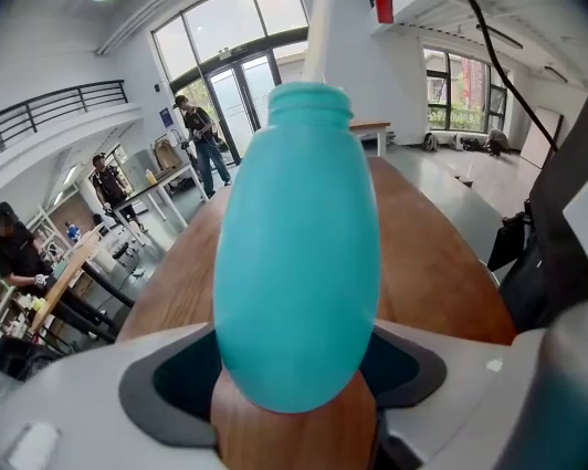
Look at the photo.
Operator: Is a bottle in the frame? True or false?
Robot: true
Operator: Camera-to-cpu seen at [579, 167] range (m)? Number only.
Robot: not in frame
